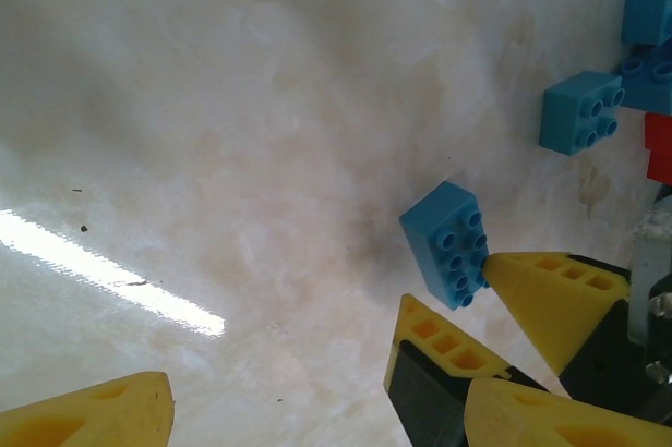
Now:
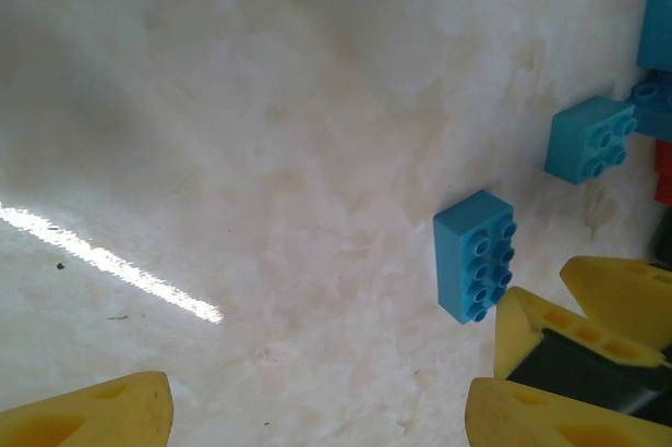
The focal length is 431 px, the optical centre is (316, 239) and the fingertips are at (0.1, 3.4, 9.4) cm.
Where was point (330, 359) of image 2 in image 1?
[340, 333]
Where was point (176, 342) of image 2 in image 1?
[192, 310]
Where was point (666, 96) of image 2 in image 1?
[651, 69]
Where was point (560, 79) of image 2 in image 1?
[549, 53]
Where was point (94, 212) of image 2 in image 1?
[115, 176]
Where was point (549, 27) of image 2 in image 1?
[537, 2]
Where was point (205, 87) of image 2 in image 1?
[220, 54]
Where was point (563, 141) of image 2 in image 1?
[556, 113]
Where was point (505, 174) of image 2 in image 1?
[501, 148]
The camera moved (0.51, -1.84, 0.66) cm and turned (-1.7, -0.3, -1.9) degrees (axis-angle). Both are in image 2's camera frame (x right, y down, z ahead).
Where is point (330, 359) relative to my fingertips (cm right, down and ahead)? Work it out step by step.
In image 1: (340, 333)
Lens distortion: small
Corrected for the turn = (340, 333) rotated by (1.7, 0.3, 1.9) degrees = (339, 320)
Shift in y = 320 - 359 = -39 px
Pixels from centre = 320 - 239 = 81 px
Depth = (focal length * move down - pixels from centre * move ahead) / shift = (431 * (-1.84) - 81 * 0.66) / (-39) = (-793.04 - 53.46) / (-39) = -846.5 / (-39) = 21.7 cm
Right of the camera = (x - centre x) * depth / focal length = (330 - 316) * 21.7 / 431 = 0.7 cm
Down from the camera = (y - centre y) * depth / focal length = (359 - 239) * 21.7 / 431 = 6.0 cm
From the fingertips = (right, down, depth) - fingertips = (0.7, 6.0, 21.7) - (0.1, 3.4, 9.4) = (0.6, 2.6, 12.3) cm
If I closed now, would that point be between the fingertips? no
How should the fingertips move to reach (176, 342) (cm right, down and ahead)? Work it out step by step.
In image 1: (192, 310)
Lens distortion: small
Corrected for the turn = (192, 310) rotated by (1.7, 0.3, 1.9) degrees = (193, 293)
Shift in y = 293 - 342 = -49 px
Pixels from centre = 293 - 239 = 54 px
Depth = (focal length * move down - pixels from centre * move ahead) / shift = (431 * (-1.84) - 54 * 0.66) / (-49) = (-793.04 - 35.64) / (-49) = -828.68 / (-49) = 16.9 cm
Right of the camera = (x - centre x) * depth / focal length = (176 - 316) * 16.9 / 431 = -5.5 cm
Down from the camera = (y - centre y) * depth / focal length = (342 - 239) * 16.9 / 431 = 4.0 cm
From the fingertips = (right, down, depth) - fingertips = (-5.5, 4.0, 16.9) - (0.1, 3.4, 9.4) = (-5.6, 0.6, 7.5) cm
If I closed now, would that point be between the fingertips? no
